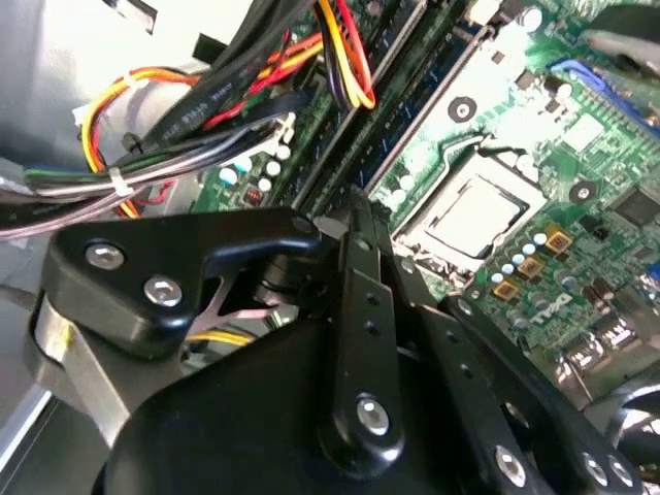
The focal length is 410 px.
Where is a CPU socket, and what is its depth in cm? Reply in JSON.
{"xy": [485, 200], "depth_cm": 18.8}
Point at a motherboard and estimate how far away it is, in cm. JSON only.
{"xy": [507, 146], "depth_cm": 17.7}
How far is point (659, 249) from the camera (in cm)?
20.9
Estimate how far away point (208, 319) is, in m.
0.098
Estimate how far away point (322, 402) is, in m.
0.066
